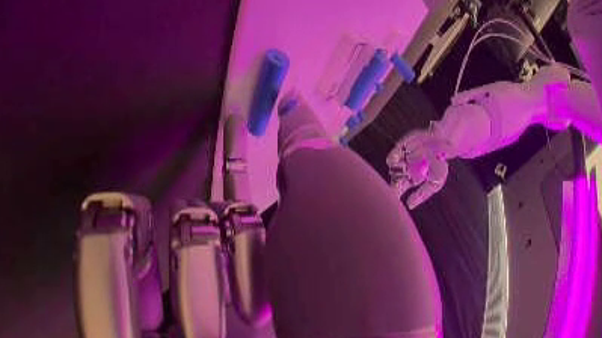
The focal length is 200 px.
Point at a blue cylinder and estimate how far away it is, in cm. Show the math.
Pixel: (273, 68)
Opposite edges: (252, 133), (280, 51)
Span in the image = √((280 - 252)² + (133 - 51)²) = 87 px
Real span ≈ 5.1 cm
Depth = focal length × real span / span in the image = 200 × 5.1 / 87 = 11.7 cm
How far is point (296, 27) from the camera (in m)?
0.114
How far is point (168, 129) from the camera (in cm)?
10.5
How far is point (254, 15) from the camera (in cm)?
8.9
